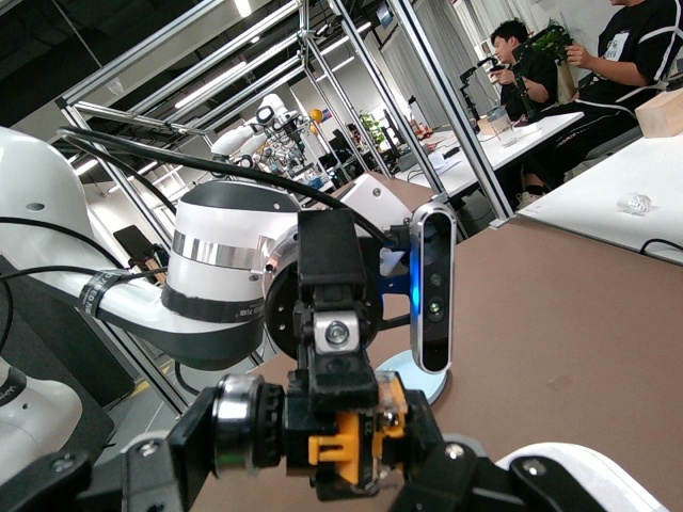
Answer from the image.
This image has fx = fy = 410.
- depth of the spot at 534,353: 26.9 in
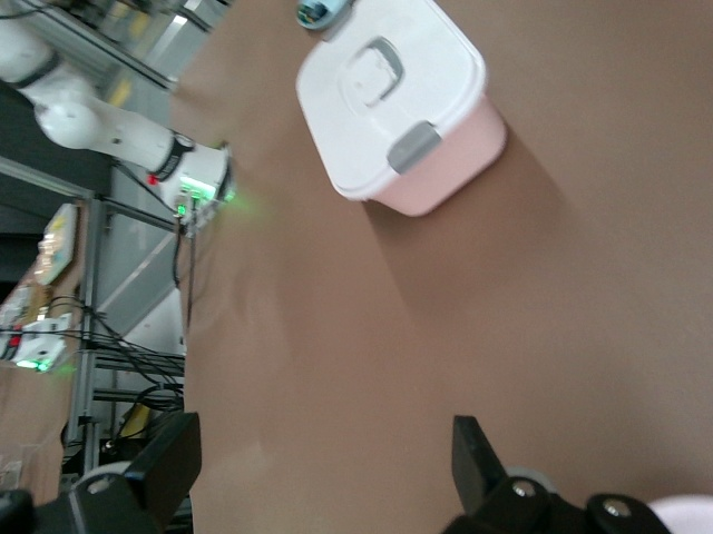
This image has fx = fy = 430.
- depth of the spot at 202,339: 37.6 in
